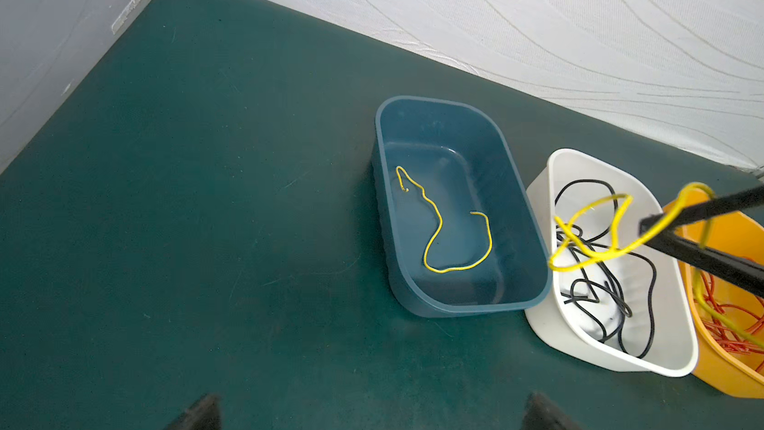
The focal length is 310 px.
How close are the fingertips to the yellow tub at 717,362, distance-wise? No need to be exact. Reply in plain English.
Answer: Estimated at 17 inches.
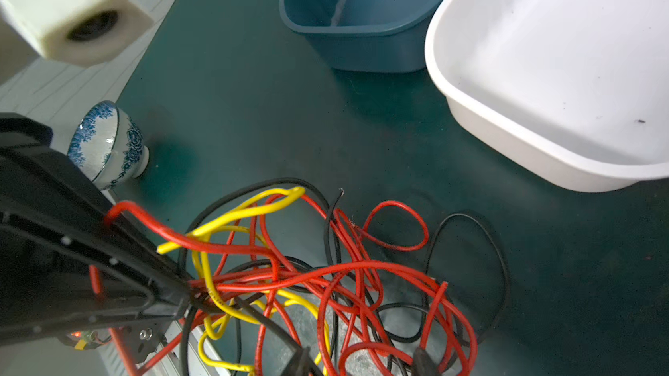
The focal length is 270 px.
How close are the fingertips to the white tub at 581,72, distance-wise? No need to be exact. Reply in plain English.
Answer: Estimated at 9 inches.
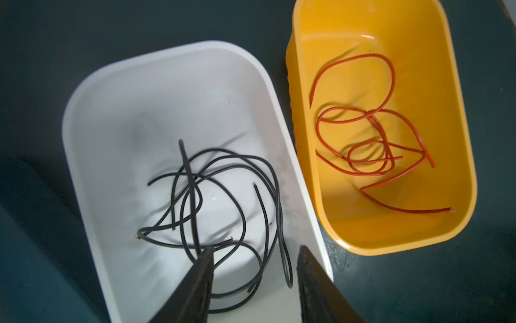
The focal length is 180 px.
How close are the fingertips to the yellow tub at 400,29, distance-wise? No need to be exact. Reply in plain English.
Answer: Estimated at 11 inches.
